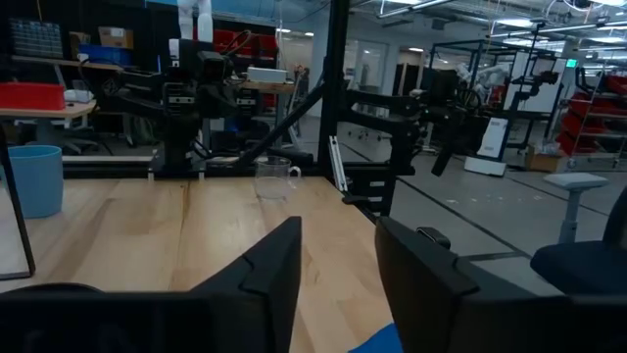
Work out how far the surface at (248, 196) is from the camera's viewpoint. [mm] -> 669 millimetres from the camera.
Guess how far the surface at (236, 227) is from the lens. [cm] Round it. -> That's 54 centimetres.
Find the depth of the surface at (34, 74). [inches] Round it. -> Somewhere near 130 inches.
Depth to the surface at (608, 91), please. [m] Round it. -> Approximately 3.73 metres.
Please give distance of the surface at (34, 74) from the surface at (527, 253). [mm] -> Around 4859 millimetres.
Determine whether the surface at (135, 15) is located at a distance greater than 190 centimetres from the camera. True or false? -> True.
